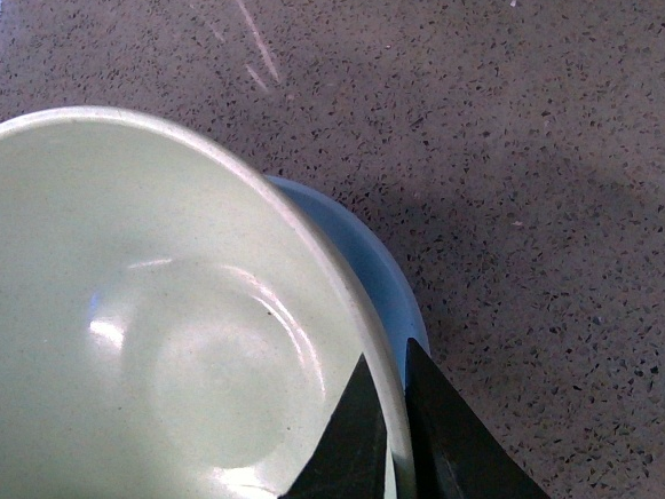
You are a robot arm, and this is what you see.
[request] Estimate how far from the lens the surface at (69, 306) is. In cm, please.
[reply] about 14.3 cm
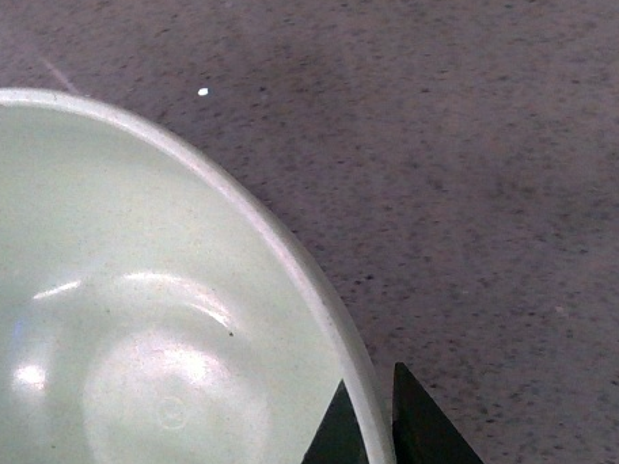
[request] Estimate how far from the lens the surface at (128, 265) is. In cm, please.
[reply] about 13.5 cm
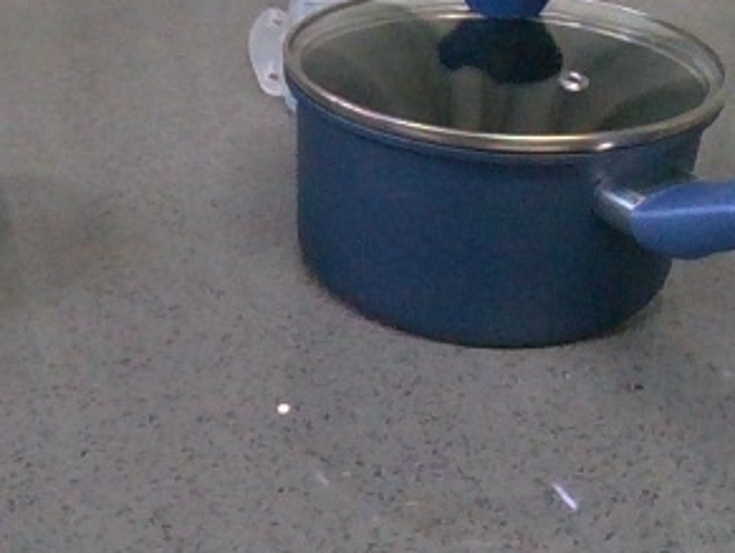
[request] Estimate how far from the lens the surface at (79, 390) is. In cm, please.
[reply] about 35.6 cm
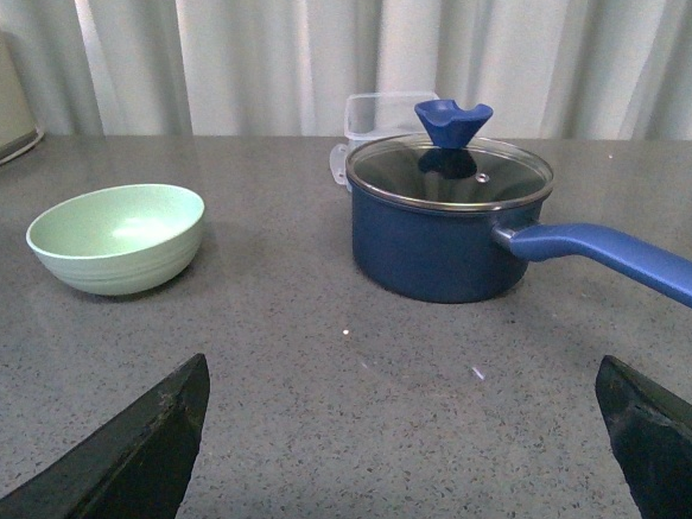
[request] Estimate how far from the lens the surface at (639, 365) is. In cm, please.
[reply] about 31.9 cm
